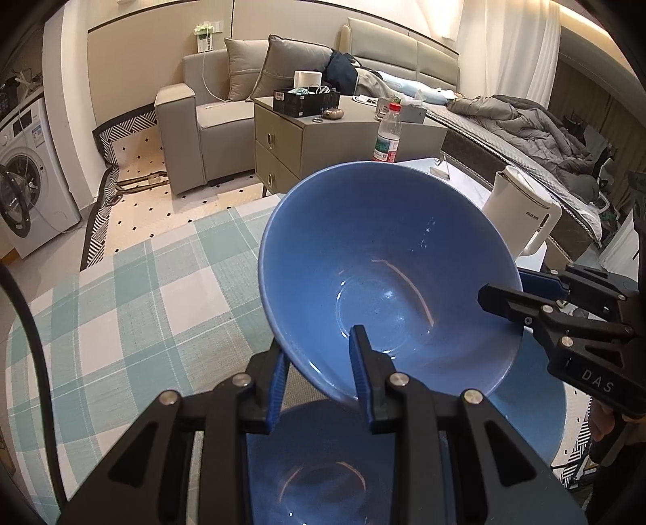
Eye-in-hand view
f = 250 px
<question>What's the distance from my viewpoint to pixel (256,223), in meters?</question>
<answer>0.360</answer>
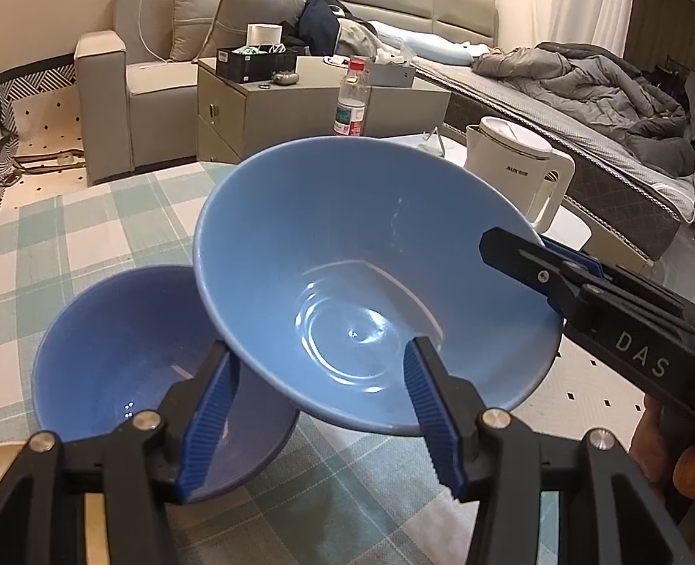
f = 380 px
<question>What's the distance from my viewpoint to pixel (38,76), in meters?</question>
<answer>1.165</answer>
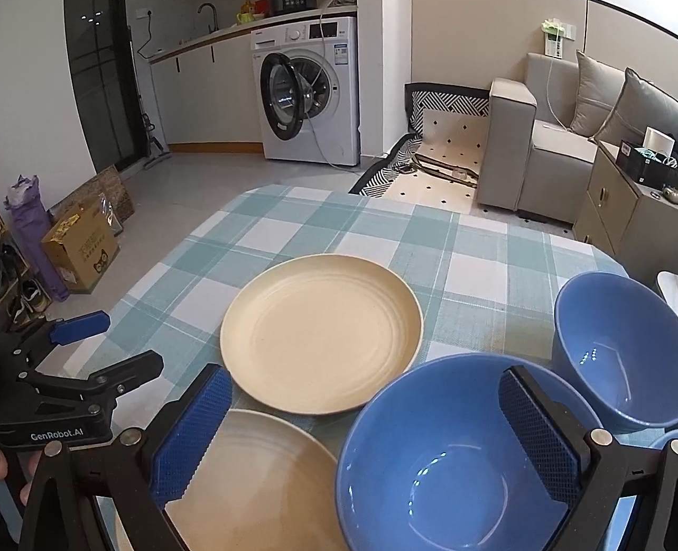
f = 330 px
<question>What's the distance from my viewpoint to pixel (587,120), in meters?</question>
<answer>1.116</answer>
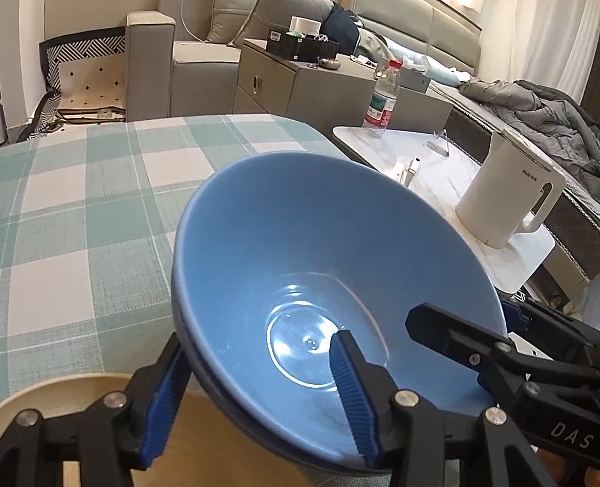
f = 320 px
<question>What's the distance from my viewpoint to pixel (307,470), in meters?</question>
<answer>0.154</answer>
